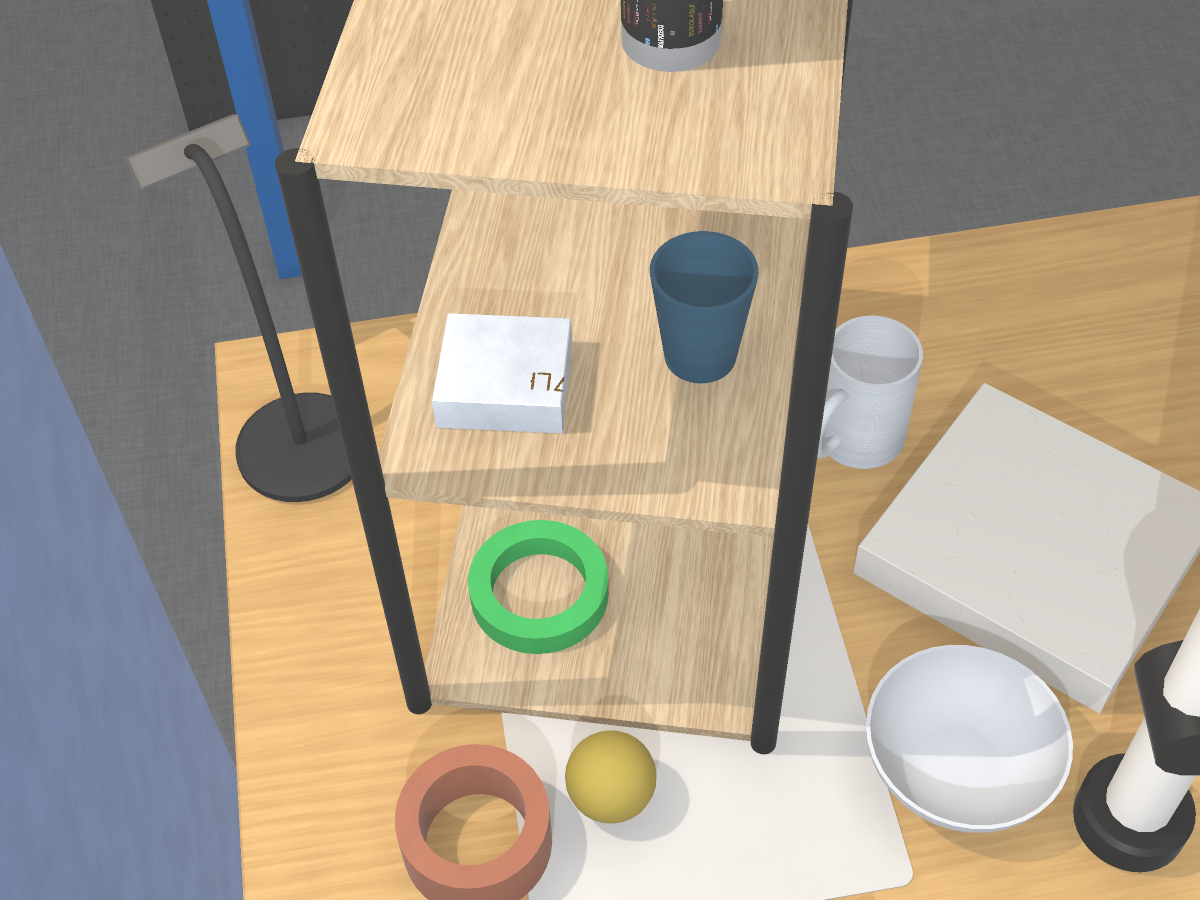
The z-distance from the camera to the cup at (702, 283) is three feet.
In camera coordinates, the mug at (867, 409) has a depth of four feet.
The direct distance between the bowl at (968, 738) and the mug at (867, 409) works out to one foot.
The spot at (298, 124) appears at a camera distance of ten feet.
